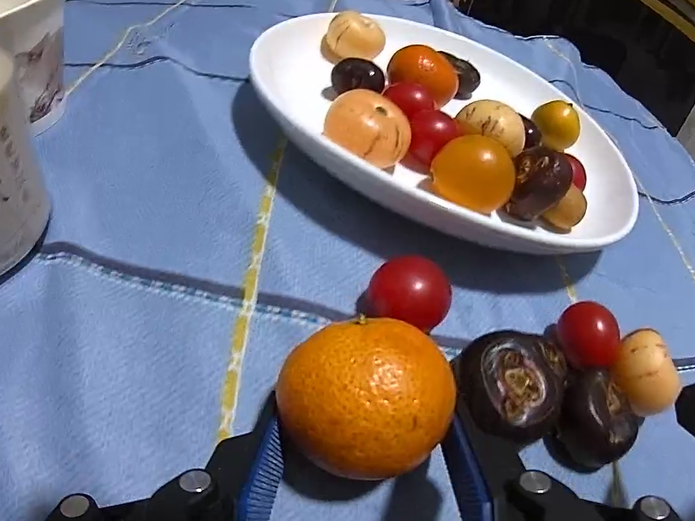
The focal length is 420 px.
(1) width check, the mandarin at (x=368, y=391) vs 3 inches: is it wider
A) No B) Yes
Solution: A)
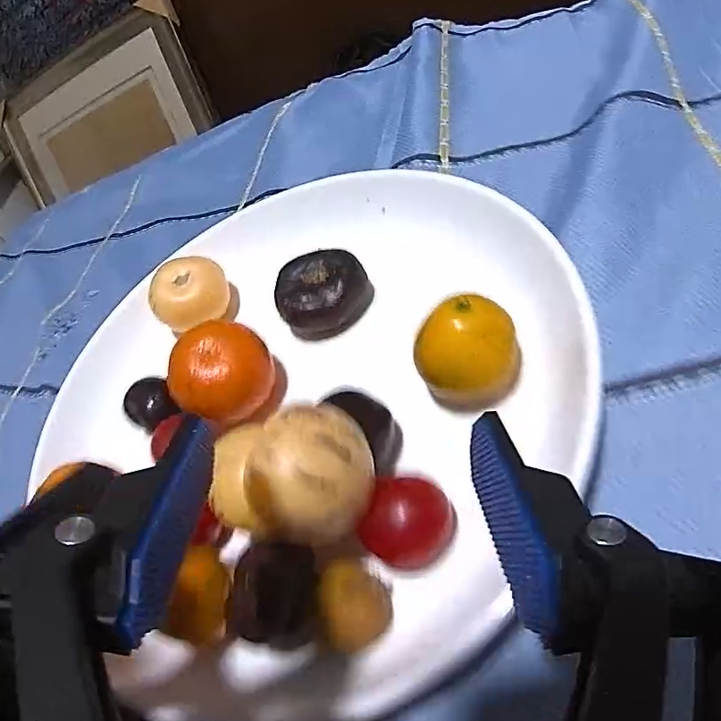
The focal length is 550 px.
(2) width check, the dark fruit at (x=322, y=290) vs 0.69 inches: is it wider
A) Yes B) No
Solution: A)
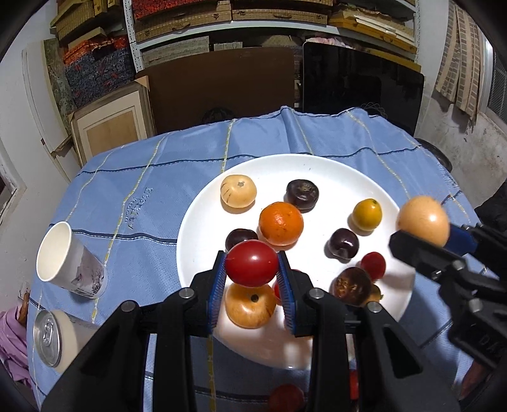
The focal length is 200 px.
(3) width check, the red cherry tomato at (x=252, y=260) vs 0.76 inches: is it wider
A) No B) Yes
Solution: B)
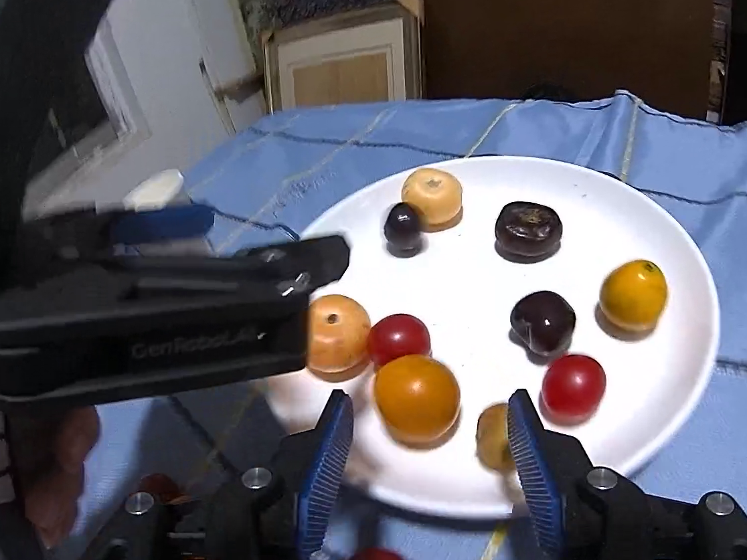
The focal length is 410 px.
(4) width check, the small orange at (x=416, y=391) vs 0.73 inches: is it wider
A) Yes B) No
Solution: A)
